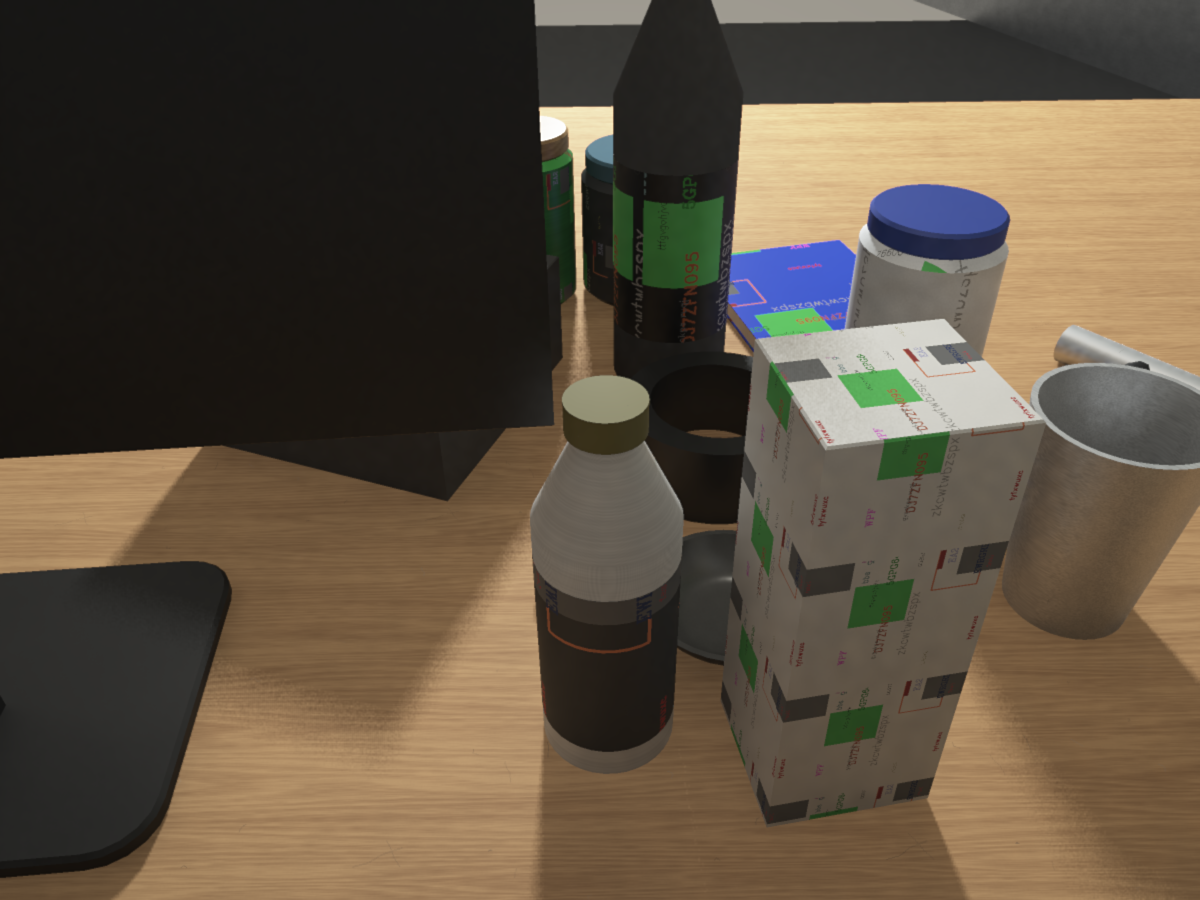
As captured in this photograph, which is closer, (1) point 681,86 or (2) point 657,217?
(1) point 681,86

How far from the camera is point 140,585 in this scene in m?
0.493

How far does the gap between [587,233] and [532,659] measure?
0.372 m

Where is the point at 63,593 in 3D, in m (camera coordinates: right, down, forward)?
(-0.269, 0.072, 0.489)

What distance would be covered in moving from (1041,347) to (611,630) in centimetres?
47.5

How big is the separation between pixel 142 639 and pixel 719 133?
0.402m

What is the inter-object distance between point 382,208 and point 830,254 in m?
0.545

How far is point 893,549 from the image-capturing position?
1.015ft

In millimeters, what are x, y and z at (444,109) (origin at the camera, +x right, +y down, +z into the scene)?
(-48, -105, 300)

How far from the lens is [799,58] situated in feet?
13.683

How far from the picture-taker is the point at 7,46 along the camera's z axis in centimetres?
27.8

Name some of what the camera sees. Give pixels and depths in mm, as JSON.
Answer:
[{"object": "box", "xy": [865, 558], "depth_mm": 309}]

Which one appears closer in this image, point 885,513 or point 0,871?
point 885,513

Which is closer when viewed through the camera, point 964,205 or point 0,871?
point 0,871

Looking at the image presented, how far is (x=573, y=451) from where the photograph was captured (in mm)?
340

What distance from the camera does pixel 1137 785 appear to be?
0.405m

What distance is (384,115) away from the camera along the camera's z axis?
0.299 metres

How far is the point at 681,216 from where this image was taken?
1.883 ft
